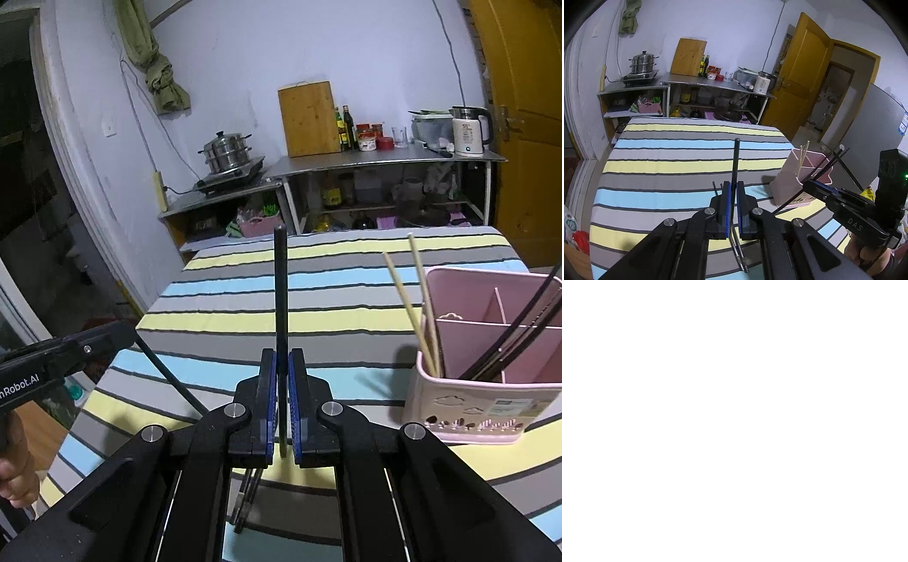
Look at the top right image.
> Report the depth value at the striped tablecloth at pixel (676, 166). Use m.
0.35
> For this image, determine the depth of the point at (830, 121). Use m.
2.40
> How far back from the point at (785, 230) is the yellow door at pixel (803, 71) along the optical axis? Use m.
1.24
